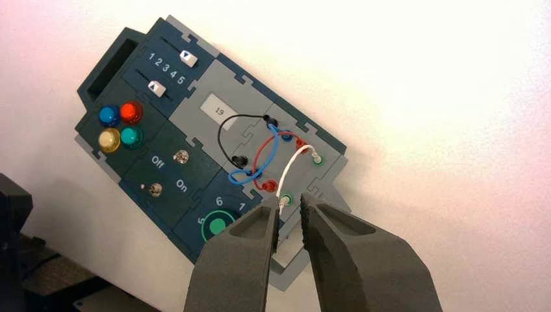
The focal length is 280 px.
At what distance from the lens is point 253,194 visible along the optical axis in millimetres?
324

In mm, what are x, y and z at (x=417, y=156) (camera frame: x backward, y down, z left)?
(-375, 4, -194)

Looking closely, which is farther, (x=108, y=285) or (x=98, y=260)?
(x=108, y=285)

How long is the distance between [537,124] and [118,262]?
63.7 cm

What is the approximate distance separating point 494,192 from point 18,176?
77.9 cm

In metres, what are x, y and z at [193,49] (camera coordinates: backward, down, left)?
(-0.365, -0.139, 0.107)

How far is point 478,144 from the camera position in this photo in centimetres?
36.1

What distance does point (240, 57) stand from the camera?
44.7 cm

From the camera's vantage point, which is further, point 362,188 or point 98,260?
point 98,260

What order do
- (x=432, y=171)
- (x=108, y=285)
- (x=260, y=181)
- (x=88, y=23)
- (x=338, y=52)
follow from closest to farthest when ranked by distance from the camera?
1. (x=260, y=181)
2. (x=432, y=171)
3. (x=338, y=52)
4. (x=88, y=23)
5. (x=108, y=285)

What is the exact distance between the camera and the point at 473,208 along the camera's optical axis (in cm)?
35.3

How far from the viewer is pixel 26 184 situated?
20.01 inches

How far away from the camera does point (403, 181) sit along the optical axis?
14.74 inches

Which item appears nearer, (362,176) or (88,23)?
(362,176)

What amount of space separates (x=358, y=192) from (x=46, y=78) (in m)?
0.610

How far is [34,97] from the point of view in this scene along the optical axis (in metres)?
0.529

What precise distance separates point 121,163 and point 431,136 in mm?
420

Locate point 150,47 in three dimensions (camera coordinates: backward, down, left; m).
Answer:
(-0.378, -0.147, 0.171)

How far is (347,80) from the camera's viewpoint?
16.02 inches

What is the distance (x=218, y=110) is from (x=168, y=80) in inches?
3.36

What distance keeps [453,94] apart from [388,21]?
0.462 feet

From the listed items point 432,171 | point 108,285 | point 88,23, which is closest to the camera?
point 432,171

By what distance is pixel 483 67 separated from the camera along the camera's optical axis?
37.2cm
